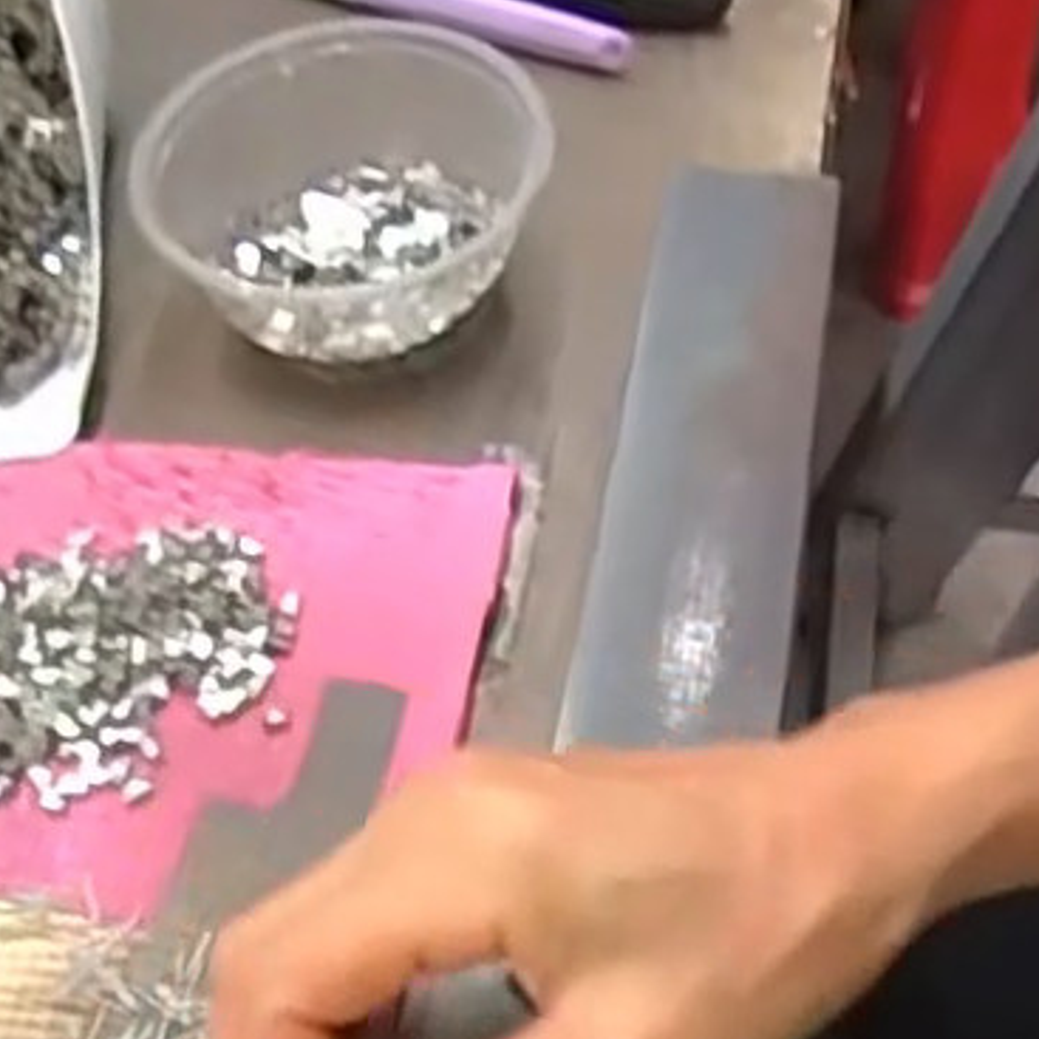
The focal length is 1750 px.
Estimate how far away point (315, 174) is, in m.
0.44
